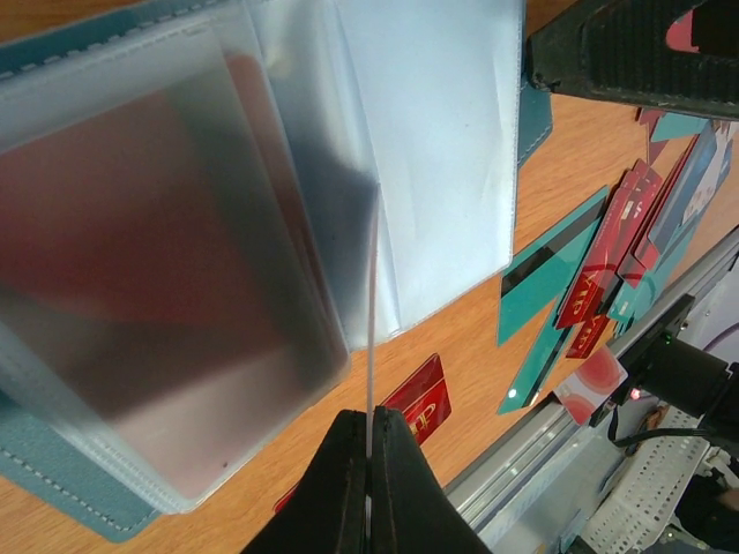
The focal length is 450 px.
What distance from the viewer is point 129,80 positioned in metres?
0.07

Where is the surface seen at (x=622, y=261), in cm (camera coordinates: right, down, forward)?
(16.4, -0.8, 28.6)

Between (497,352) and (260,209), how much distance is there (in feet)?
0.56

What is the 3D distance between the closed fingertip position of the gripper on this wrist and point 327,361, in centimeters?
3.0

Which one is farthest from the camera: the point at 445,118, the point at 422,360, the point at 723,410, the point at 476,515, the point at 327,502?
the point at 723,410

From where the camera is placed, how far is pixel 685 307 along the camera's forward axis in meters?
0.48

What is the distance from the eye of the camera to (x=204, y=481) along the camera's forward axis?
0.11 metres

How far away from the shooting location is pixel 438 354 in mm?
186

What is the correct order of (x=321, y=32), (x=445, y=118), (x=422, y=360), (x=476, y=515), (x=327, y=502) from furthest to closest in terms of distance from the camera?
(x=476, y=515)
(x=422, y=360)
(x=445, y=118)
(x=321, y=32)
(x=327, y=502)

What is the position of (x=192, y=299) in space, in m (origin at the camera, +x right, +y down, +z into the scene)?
(-0.033, 0.005, 0.087)

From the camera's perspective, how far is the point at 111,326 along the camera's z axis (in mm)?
78

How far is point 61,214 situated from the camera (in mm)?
66

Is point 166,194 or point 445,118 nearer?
point 166,194

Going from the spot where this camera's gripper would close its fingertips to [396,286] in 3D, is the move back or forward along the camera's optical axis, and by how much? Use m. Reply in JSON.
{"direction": "forward", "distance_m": 0.028}

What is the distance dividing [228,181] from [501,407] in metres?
0.23

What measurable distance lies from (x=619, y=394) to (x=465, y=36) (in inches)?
16.51

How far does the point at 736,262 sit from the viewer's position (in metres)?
0.65

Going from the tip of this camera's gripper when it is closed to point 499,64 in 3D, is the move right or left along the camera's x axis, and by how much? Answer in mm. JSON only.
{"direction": "right", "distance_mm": 32}

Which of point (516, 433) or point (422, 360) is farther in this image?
point (516, 433)

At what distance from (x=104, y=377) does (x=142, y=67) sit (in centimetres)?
5.3

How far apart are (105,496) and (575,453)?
46.1 cm

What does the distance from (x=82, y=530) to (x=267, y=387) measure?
0.184ft

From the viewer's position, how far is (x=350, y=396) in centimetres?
15.9

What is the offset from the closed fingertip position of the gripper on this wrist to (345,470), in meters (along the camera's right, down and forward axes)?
(-0.004, -0.004, -0.027)

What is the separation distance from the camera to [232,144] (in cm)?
7.9

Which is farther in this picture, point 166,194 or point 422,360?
point 422,360

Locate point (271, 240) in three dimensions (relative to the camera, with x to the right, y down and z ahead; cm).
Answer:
(-1.9, -0.7, 9.3)
